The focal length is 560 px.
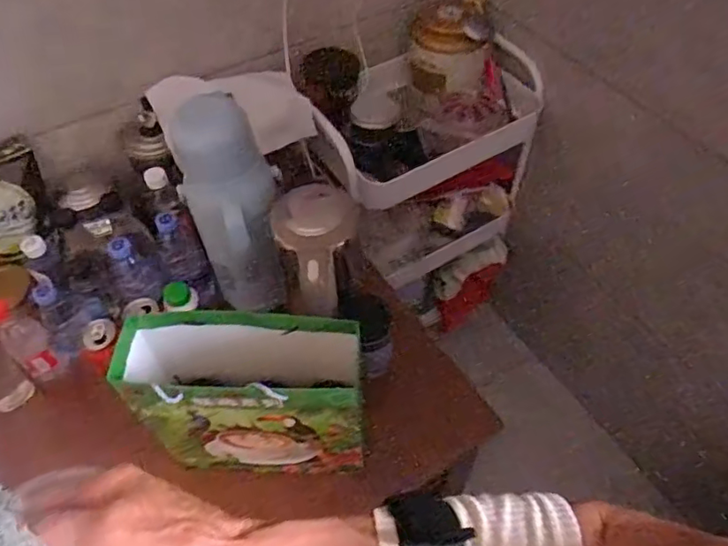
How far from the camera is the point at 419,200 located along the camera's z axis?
3.736ft

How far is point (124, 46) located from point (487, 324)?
96.8cm

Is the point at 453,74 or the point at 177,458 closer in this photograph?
the point at 177,458

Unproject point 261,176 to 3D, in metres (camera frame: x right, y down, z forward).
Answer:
(-0.140, -0.132, 0.755)

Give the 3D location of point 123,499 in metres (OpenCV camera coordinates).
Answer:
(-0.108, 0.102, 0.248)

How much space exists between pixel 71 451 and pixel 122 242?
370 mm

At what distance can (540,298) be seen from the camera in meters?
1.221

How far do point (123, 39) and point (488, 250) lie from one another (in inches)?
34.21

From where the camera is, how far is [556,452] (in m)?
1.007

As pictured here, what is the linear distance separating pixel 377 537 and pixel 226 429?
0.442 m

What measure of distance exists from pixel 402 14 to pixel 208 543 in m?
0.939

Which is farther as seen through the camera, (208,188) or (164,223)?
(164,223)

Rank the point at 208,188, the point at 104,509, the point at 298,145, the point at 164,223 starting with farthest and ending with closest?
the point at 298,145, the point at 164,223, the point at 208,188, the point at 104,509

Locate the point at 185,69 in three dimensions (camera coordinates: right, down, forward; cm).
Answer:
(-32.1, -36.7, 99.8)

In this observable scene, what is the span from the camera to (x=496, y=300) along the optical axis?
1347mm

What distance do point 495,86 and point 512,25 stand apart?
0.177 metres

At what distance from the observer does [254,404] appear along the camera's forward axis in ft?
2.007

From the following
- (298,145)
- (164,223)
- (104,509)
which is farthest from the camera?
(298,145)

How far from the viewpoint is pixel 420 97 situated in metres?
1.019

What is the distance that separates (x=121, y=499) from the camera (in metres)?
0.247

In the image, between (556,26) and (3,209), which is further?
(556,26)

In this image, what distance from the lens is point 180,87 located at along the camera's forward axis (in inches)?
34.75

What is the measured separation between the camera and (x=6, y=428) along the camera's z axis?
873mm
